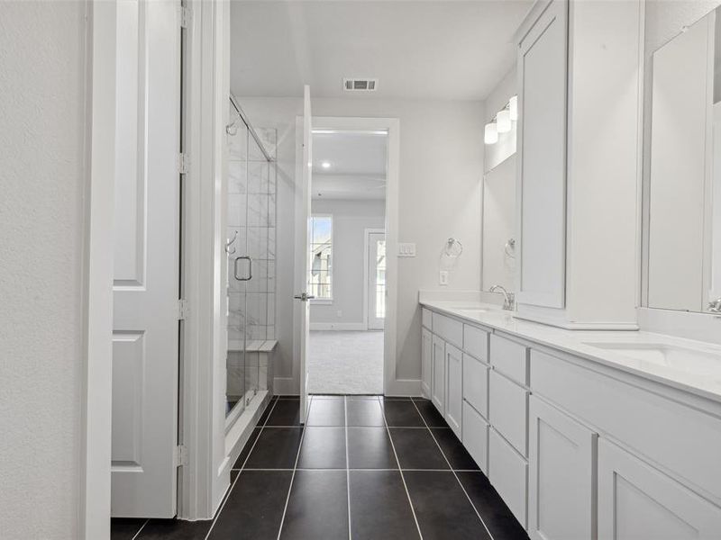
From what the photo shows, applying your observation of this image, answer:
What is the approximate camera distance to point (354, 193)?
7.11 m

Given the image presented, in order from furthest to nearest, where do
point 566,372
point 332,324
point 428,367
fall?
point 332,324 > point 428,367 > point 566,372

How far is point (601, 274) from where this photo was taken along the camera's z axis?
1.64 m

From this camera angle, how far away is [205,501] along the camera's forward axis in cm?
159

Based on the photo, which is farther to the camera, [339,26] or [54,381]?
[339,26]

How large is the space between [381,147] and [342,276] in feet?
11.6

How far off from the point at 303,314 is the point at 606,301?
1805mm

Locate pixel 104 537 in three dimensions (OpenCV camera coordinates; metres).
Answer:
(-0.52, 0.55, 0.78)

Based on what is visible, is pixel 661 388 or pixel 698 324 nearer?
pixel 661 388

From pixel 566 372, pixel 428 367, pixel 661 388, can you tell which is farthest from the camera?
pixel 428 367

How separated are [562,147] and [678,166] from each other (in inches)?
16.1

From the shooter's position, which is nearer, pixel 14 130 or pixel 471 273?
pixel 14 130

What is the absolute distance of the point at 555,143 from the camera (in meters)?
1.77

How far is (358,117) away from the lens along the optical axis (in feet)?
11.0

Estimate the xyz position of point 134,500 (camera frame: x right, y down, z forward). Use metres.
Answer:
(-0.91, 0.93, 1.54)

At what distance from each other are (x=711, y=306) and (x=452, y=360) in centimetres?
143

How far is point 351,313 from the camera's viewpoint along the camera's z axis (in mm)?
7877

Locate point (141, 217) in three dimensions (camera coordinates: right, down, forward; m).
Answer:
(-0.88, -0.21, 1.53)

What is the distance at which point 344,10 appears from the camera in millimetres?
2273

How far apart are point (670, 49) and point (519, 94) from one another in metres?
0.71

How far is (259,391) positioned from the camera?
2984mm

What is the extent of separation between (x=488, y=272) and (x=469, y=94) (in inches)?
59.5

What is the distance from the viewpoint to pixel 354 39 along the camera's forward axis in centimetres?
255
